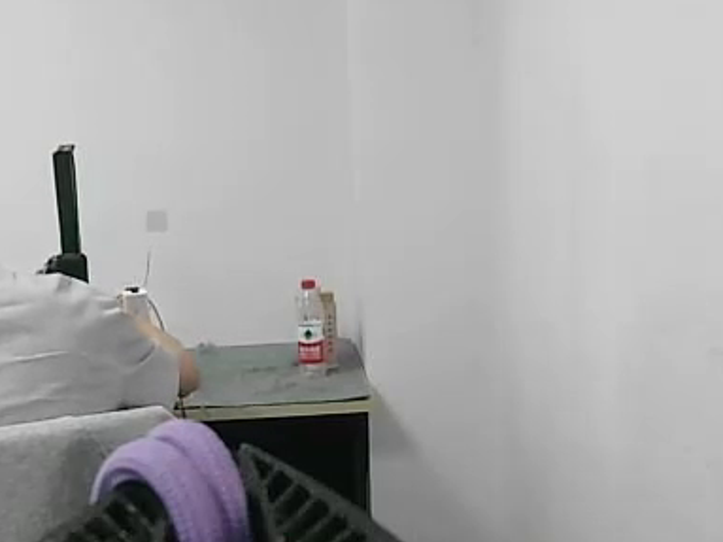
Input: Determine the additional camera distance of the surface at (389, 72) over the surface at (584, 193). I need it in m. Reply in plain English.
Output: Compared with the surface at (584, 193), the surface at (389, 72) is farther from the lens by 0.56 m.
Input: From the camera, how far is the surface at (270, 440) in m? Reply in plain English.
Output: The camera is separated from the surface at (270, 440) by 1.85 m.
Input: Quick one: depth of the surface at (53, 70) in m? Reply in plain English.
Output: Seen from the camera, the surface at (53, 70) lies at a depth of 2.11 m.
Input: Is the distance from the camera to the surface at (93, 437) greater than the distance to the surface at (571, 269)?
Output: No.
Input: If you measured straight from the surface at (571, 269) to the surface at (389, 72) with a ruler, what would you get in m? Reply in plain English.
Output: The real-world distance between the surface at (571, 269) and the surface at (389, 72) is approximately 0.70 m.
